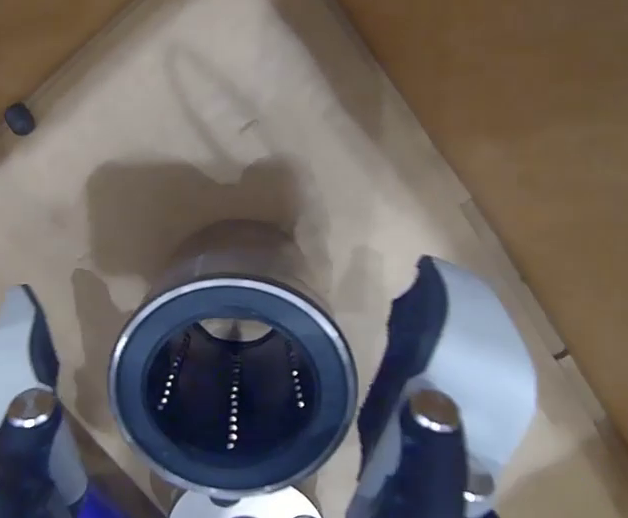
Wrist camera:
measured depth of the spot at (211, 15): 141 mm.
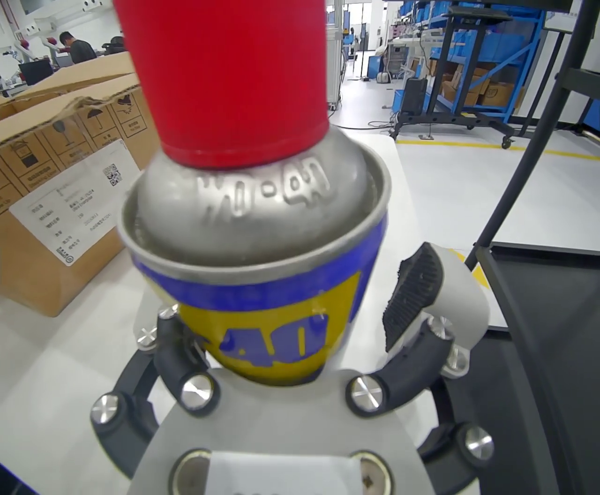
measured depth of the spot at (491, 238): 476 mm.
